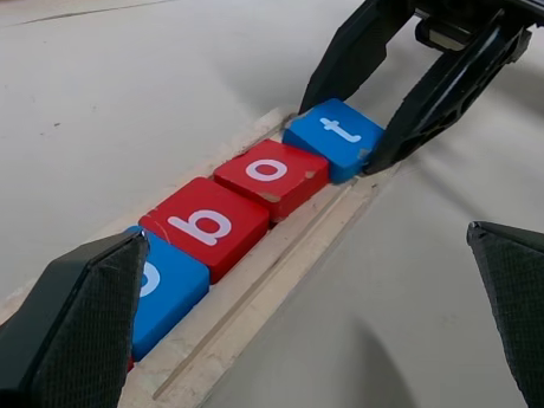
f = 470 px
Prompt: How far is point <96, 142> from me, looking through this camera (metres)? Use a full sentence.
Response: From where the picture was taken, point <96, 142> is about 0.189 m away.

Prompt: how far away is point <77, 219> from point <157, 134>
Answer in metres. Use a full sentence.
Response: The distance separating point <157, 134> and point <77, 219> is roughly 0.057 m.

Prompt: Depth to point <6, 156>, please. Answer in metres. Use a full sentence.
Response: The range from the camera to point <6, 156> is 0.177 m.

Prompt: i need the depth for point <252, 219>
Answer in metres. Use a full sentence.
Response: Looking through the camera, point <252, 219> is about 0.147 m away.

